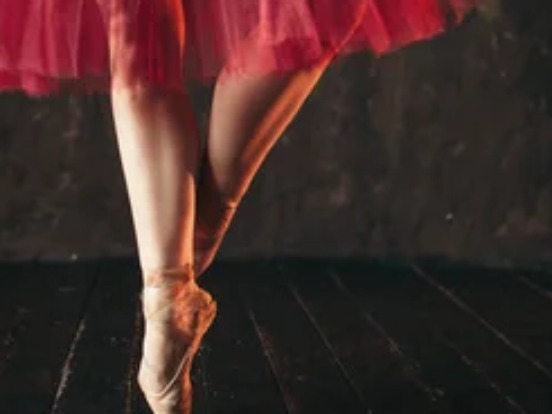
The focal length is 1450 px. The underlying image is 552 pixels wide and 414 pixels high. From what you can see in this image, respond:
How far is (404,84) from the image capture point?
3.14 meters

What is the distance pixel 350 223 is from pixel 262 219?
0.63 feet

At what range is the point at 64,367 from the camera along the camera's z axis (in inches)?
82.0

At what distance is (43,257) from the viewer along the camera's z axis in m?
3.11

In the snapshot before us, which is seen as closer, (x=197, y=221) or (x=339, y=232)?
(x=197, y=221)

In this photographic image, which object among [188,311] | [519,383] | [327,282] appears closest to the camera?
[188,311]

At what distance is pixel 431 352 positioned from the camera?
2.26 meters

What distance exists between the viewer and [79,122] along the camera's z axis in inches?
122

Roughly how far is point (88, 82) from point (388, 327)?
30.2 inches

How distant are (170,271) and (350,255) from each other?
1488 mm

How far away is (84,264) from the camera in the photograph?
309cm

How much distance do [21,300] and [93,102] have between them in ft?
1.95

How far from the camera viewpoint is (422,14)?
1.90 m

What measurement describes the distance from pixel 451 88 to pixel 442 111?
0.05 meters

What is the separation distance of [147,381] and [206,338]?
0.61 metres

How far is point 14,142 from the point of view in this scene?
10.1ft

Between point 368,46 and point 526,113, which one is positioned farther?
point 526,113

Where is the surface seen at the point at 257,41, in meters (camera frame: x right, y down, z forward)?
(-0.02, -0.19, 1.71)

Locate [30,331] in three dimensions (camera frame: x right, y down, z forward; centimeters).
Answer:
(-40, 20, 235)

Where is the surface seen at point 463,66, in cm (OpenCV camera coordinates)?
(40, -30, 314)

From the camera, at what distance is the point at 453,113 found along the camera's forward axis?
10.3 ft

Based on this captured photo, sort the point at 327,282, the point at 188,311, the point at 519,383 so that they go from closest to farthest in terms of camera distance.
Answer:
the point at 188,311
the point at 519,383
the point at 327,282

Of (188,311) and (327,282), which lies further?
(327,282)
